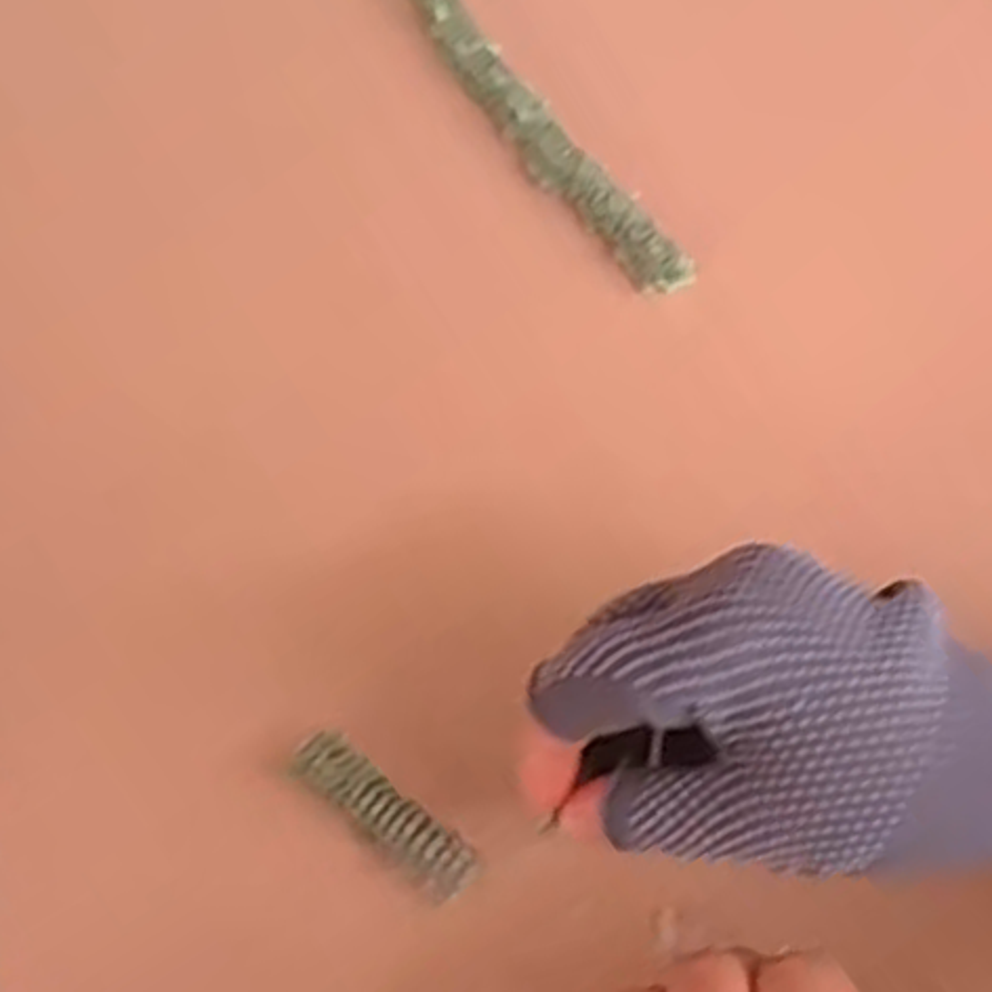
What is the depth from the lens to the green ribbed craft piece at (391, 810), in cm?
39.8
